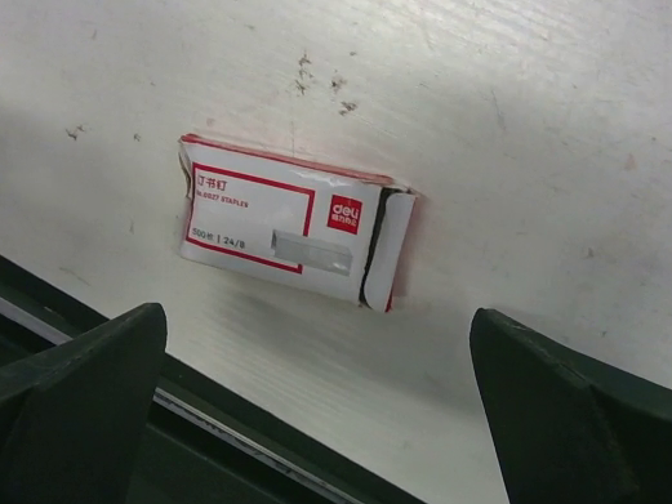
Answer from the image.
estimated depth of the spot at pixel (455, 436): 173 millimetres
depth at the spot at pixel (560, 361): 100 millimetres
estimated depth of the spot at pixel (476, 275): 155 millimetres
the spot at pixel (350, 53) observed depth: 147 millimetres
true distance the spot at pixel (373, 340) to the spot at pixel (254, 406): 58 millimetres
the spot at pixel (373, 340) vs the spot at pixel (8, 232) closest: the spot at pixel (373, 340)
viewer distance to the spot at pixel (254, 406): 195 millimetres
